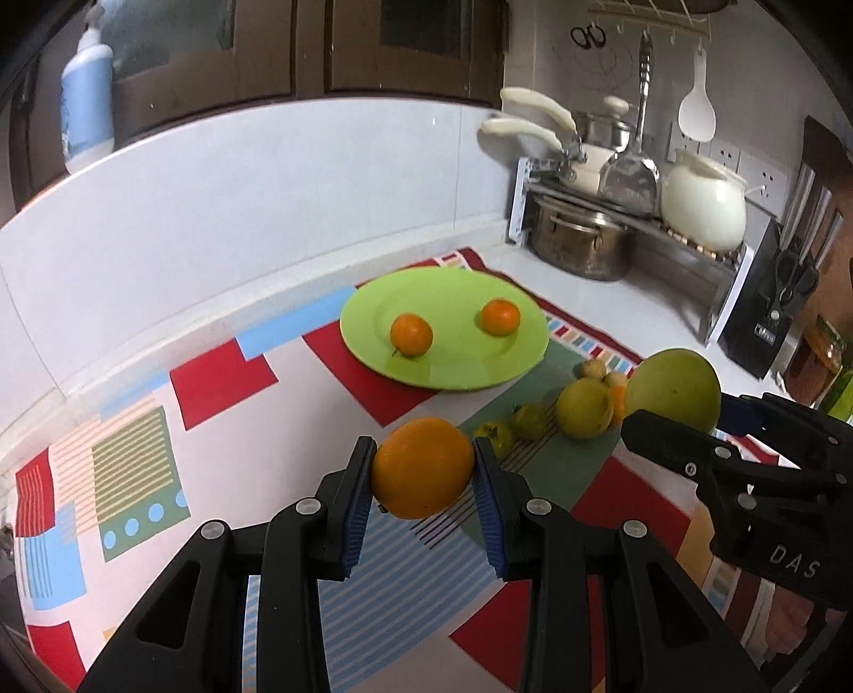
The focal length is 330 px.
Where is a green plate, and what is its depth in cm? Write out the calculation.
Location: (463, 357)
Edges: (340, 328), (547, 328)
Size in pixels = 547 - 340 = 207 px
Physical size: about 21.5 cm
Depth = focal length * physical size / size in pixels = 330 * 21.5 / 207 = 34.3 cm
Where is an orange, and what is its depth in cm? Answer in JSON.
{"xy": [421, 467], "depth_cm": 9.6}
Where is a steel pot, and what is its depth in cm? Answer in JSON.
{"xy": [581, 241], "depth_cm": 44.2}
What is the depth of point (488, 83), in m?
0.43
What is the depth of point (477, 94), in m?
0.43
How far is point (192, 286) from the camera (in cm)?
27.2
